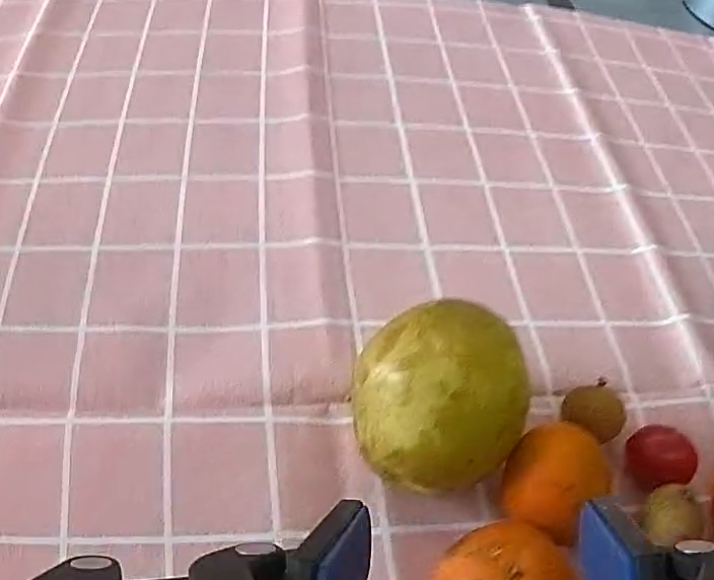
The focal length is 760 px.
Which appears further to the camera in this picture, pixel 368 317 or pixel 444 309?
pixel 368 317

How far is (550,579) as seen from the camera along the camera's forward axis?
219 millimetres

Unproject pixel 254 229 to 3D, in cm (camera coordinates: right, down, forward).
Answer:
(-4.8, -2.8, 34.9)

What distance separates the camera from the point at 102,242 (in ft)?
1.099

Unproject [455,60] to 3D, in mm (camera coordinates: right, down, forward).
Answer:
(60, -148, 467)

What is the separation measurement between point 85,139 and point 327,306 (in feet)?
0.557

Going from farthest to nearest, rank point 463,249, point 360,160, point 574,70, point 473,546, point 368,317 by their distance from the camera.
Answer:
point 574,70 → point 360,160 → point 463,249 → point 368,317 → point 473,546

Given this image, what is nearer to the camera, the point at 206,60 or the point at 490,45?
the point at 206,60

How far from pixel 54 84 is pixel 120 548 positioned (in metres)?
0.283

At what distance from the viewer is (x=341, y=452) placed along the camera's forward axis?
0.279 metres

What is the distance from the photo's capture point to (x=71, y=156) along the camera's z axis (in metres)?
0.370

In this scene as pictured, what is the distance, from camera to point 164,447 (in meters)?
0.272

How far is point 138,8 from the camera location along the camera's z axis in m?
0.471

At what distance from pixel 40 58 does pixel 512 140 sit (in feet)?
0.959

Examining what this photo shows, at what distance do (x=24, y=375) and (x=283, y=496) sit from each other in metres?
0.117

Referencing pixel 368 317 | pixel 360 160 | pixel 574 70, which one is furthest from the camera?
pixel 574 70

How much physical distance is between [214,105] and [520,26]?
0.237m

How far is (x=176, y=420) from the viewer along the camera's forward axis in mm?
280

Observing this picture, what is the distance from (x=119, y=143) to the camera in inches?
14.97

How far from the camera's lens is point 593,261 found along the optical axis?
1.191 feet

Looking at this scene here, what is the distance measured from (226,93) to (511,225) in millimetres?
177

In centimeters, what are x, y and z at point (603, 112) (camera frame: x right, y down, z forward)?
(15.4, -11.5, 45.4)

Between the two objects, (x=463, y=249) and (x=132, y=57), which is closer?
(x=463, y=249)
